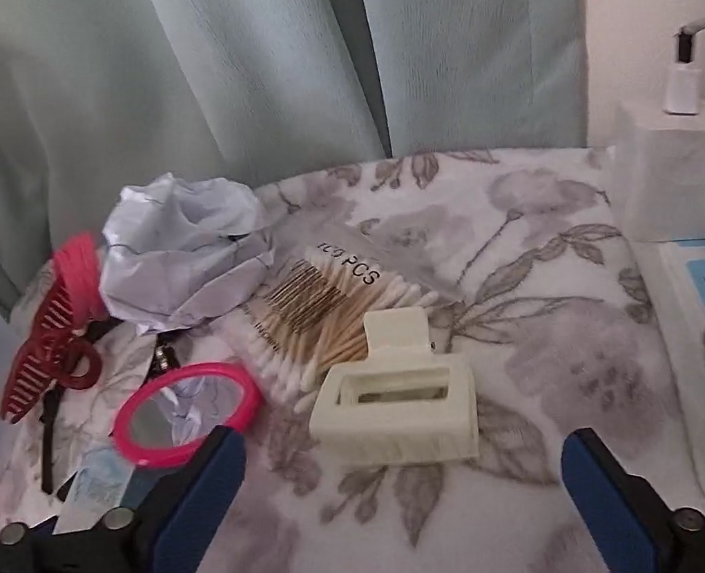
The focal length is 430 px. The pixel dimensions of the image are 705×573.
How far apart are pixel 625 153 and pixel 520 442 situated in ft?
0.358

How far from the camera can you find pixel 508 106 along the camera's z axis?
23.0cm

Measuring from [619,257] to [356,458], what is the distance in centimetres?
14.3

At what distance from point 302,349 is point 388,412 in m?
0.051

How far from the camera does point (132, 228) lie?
0.582ft

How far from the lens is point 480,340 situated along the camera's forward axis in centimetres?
16.3

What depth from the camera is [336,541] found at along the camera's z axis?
0.125 metres

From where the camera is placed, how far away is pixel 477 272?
0.621 ft

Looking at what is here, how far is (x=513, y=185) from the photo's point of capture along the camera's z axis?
0.228 metres

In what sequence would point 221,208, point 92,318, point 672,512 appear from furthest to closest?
point 92,318
point 221,208
point 672,512

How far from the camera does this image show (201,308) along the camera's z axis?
0.212 meters

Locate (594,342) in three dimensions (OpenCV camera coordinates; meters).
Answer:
(0.092, 0.021, 0.142)

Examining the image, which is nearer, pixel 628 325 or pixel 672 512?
pixel 672 512

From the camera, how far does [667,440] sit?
105 mm

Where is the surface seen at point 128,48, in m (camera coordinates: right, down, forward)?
(-0.153, -0.158, 0.221)

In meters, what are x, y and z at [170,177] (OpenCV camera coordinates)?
(-0.098, -0.059, 0.209)

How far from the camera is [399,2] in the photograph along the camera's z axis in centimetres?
18.2

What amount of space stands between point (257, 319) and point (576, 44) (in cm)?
23.4

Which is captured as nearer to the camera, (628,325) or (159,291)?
(628,325)

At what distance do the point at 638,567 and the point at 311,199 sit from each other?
26.2cm

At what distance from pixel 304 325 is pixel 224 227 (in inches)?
3.14

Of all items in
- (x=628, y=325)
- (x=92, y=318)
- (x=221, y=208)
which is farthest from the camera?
(x=92, y=318)

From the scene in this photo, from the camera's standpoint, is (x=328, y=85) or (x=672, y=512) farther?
(x=328, y=85)
